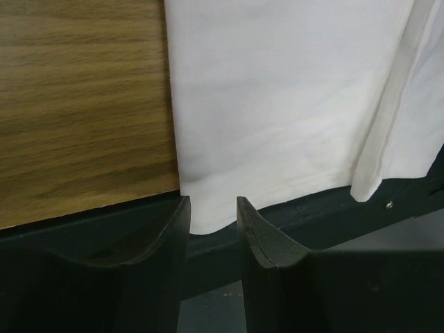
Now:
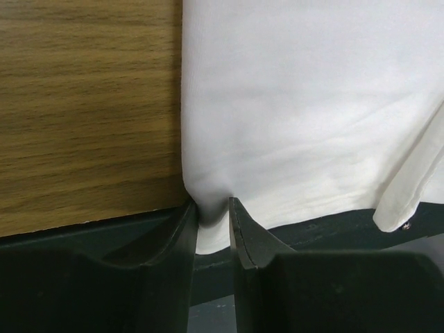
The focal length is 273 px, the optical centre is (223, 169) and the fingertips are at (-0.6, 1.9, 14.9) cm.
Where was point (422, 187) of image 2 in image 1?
[382, 157]
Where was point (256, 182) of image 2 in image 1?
[240, 163]
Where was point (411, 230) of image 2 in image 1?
[395, 210]
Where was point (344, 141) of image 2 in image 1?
[309, 123]
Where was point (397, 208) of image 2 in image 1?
[367, 179]
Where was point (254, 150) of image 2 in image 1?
[235, 134]
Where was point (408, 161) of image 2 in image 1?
[369, 138]
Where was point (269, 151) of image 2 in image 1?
[247, 135]
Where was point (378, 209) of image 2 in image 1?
[353, 184]
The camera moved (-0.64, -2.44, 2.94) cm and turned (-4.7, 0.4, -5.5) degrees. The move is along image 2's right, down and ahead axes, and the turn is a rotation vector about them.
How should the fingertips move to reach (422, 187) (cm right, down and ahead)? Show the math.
Match in image 1: (382, 157)
Lens distortion: small
With the camera's turn undone = (382, 157) rotated by (4.7, -0.4, 5.5) degrees = (382, 150)
Disparity in x = 382 - 422 = -40 px
Pixels from centre = 382 - 223 = 159 px
Depth = (focal length * move right - pixels from centre * move ahead) / disparity = (273 * (-0.64) - 159 * 2.94) / (-40) = (-174.72 - 467.46) / (-40) = -642.18 / (-40) = 16.1 cm
Right of the camera ≈ 11.9 cm
Down from the camera ≈ 1.1 cm
Offset = (right, down, depth) - fingertips = (11.9, 1.1, 16.1) - (-0.6, 1.9, 14.9) = (12.5, -0.8, 1.2) cm
Between the fingers? no
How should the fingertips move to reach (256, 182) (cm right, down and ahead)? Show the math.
Match in image 1: (240, 163)
Lens distortion: small
With the camera's turn undone = (240, 163) rotated by (4.7, -0.4, 5.5) degrees = (240, 142)
Disparity in y = 142 - 182 = -40 px
Pixels from centre = 142 - 169 = -27 px
Depth = (focal length * move down - pixels from centre * move ahead) / disparity = (273 * (-2.44) - (-27) * 2.94) / (-40) = (-666.12 - (-79.38)) / (-40) = -586.74 / (-40) = 14.7 cm
Right of the camera = (x - centre x) * depth / focal length = (256 - 223) * 14.7 / 273 = 1.8 cm
Down from the camera = (y - centre y) * depth / focal length = (182 - 169) * 14.7 / 273 = 0.7 cm
Offset = (right, down, depth) - fingertips = (1.8, 0.7, 14.7) - (-0.6, 1.9, 14.9) = (2.4, -1.2, -0.2) cm
Between the fingers? maybe
